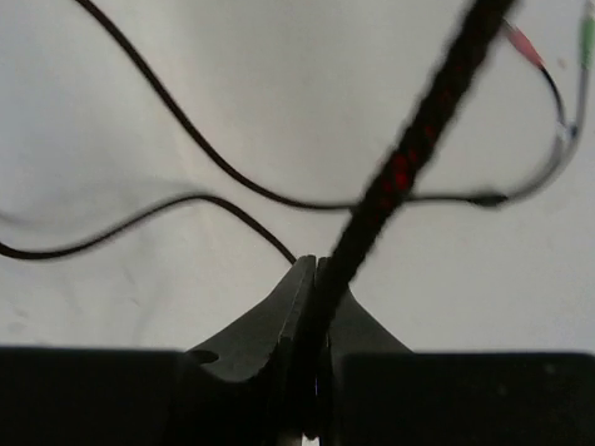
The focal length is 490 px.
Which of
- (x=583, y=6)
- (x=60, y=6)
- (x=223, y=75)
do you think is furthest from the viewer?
(x=583, y=6)

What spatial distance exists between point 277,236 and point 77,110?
0.123 meters

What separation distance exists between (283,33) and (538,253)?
0.888 ft

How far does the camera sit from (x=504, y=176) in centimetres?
34.7

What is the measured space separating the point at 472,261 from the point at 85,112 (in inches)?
10.77

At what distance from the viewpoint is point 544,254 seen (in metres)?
0.389

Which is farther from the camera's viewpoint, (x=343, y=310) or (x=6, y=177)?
(x=6, y=177)

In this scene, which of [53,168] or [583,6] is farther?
[583,6]

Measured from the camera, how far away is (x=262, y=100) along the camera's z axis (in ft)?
0.869

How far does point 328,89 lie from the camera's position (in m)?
0.277

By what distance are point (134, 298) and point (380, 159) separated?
0.163 m

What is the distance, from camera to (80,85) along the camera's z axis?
0.231 m

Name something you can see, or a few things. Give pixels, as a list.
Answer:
- gripped cable (437,107)

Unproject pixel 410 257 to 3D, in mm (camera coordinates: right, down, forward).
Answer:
(78, 24, 335)

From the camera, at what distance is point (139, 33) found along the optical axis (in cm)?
23.4

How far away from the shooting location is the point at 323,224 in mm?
301

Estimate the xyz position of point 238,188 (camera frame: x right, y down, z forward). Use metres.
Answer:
(-0.032, -0.019, 0.274)

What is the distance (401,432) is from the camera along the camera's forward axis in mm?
31
